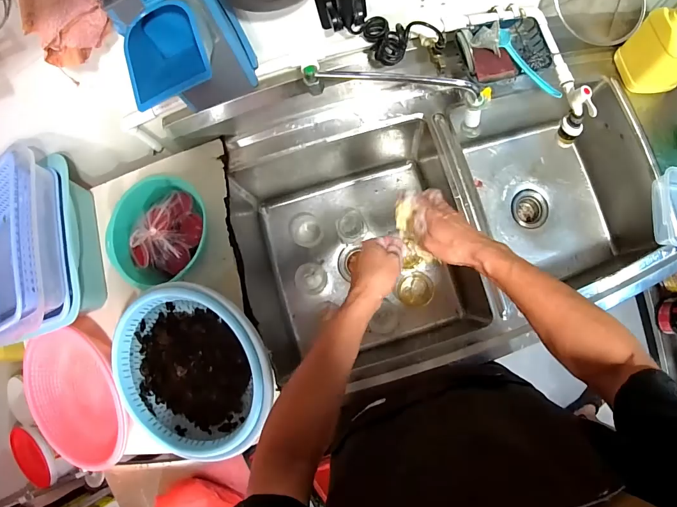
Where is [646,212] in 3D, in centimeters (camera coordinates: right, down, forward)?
(79.8, -8.6, 78.9)

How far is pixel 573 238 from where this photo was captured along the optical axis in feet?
3.199

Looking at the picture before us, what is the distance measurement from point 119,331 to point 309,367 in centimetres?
42.0

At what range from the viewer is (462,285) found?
0.948 metres

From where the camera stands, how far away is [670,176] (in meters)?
0.612

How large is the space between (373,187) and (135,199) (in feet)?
1.980

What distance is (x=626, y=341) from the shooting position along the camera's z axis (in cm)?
33.7

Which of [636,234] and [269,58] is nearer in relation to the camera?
[269,58]

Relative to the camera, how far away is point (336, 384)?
471mm

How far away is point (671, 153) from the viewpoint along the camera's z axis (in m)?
0.689

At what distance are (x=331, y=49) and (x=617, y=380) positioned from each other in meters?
0.655

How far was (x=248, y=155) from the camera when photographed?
79.1 centimetres

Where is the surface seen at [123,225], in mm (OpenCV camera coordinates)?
(-433, -43, 702)

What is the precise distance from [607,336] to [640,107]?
2.434 feet

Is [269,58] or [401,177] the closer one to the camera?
[269,58]

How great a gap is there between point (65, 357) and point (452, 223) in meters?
0.932

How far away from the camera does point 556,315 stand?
0.403 metres

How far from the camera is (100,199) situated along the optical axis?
82.0 centimetres

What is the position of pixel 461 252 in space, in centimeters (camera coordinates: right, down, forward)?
(16.0, 0.1, 49.6)

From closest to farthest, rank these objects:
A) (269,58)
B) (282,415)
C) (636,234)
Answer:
(282,415), (269,58), (636,234)

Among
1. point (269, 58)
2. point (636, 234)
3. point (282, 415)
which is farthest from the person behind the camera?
point (636, 234)

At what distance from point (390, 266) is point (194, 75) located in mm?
348

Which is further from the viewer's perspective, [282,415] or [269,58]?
[269,58]
